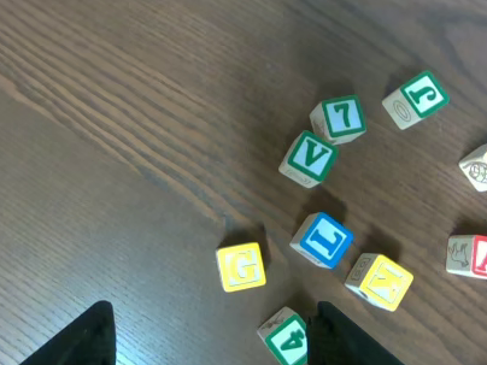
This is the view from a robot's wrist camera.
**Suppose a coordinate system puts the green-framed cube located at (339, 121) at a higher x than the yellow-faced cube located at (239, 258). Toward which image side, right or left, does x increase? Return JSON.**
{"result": "right"}

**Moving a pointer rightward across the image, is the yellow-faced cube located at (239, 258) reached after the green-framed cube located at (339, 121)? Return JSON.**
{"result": "no"}

